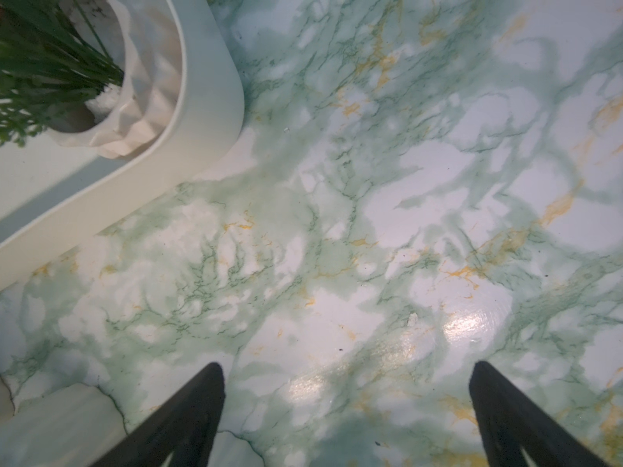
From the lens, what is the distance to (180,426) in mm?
84

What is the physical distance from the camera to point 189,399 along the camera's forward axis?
88 millimetres

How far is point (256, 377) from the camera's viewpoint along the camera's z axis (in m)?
0.234

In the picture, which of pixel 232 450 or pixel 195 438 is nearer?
pixel 195 438

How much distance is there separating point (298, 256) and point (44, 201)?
238mm

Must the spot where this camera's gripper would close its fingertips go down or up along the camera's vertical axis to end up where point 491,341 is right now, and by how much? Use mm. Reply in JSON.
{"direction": "down", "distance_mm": 27}

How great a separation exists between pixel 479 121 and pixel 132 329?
0.332 meters

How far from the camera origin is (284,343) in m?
0.225

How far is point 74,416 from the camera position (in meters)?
0.253

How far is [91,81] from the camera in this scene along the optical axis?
148 mm

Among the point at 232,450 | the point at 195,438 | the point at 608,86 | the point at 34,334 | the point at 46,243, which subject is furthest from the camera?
the point at 34,334

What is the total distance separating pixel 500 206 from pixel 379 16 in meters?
0.155

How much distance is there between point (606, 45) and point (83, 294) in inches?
17.79

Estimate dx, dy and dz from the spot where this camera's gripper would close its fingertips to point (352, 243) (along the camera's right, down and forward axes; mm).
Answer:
(23, -42, 107)

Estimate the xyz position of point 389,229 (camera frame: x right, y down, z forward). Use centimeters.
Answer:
(6.1, -0.3, 19.5)

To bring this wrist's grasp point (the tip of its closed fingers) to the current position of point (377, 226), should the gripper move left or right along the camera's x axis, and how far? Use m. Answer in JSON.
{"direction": "right", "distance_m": 0.042}

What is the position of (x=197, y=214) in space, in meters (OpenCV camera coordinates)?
(-0.094, -0.016, 0.231)

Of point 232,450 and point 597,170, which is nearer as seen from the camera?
point 597,170

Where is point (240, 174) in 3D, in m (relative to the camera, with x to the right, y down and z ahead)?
(-0.055, -0.045, 0.218)

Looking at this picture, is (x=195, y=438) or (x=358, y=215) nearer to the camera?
(x=195, y=438)

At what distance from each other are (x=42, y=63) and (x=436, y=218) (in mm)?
224

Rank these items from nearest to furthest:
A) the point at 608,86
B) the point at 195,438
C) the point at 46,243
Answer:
the point at 195,438
the point at 608,86
the point at 46,243

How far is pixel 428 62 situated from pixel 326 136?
8.6 cm

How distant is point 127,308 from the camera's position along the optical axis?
0.841 ft

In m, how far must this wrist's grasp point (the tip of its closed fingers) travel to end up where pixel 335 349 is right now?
0.126

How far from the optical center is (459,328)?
7.49 inches

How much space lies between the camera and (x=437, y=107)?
0.179m
